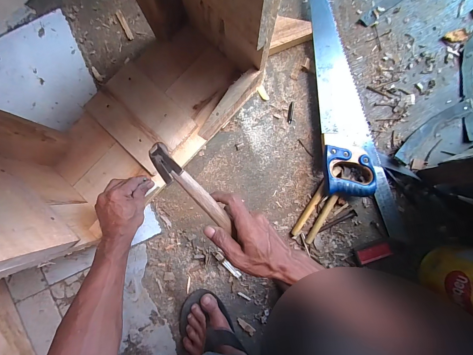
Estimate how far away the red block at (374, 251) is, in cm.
53.8
